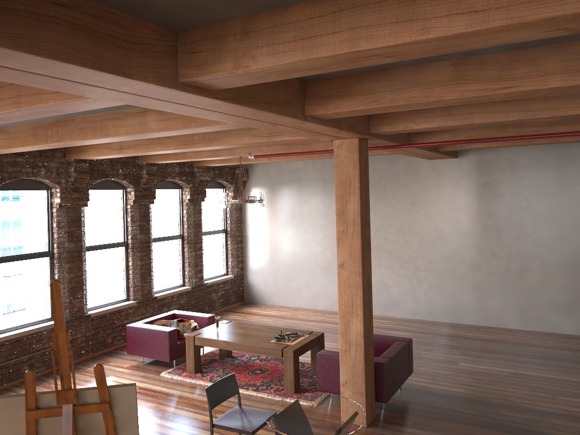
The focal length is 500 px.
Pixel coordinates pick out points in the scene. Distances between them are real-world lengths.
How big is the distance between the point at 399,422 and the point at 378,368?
589mm

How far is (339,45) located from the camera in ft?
7.33

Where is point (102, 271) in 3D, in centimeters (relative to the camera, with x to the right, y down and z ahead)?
(-316, 129, 844)

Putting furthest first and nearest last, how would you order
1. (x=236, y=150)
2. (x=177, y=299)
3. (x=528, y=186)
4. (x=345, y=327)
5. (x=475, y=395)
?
(x=177, y=299) → (x=528, y=186) → (x=236, y=150) → (x=475, y=395) → (x=345, y=327)

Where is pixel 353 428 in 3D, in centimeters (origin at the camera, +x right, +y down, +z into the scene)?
(42, 157, 337)

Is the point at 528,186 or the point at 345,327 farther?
the point at 528,186

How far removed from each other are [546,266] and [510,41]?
763cm

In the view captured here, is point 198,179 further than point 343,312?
Yes

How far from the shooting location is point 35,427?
8.14 ft

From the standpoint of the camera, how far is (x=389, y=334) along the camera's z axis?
8779 millimetres

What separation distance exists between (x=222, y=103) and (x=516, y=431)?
14.9 ft

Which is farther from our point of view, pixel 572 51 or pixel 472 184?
pixel 472 184

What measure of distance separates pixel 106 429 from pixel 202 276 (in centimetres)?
795

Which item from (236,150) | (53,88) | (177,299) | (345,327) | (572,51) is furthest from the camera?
(177,299)

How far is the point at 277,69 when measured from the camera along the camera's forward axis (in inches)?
98.0

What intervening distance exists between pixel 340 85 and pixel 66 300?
5.92m

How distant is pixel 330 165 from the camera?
10.6 m

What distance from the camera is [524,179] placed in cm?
879

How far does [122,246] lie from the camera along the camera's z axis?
8.82 m

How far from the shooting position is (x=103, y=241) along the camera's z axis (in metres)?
8.52

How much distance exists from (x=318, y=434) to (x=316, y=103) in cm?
238

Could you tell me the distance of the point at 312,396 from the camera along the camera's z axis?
392cm

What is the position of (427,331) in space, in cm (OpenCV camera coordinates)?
(244, 243, 889)
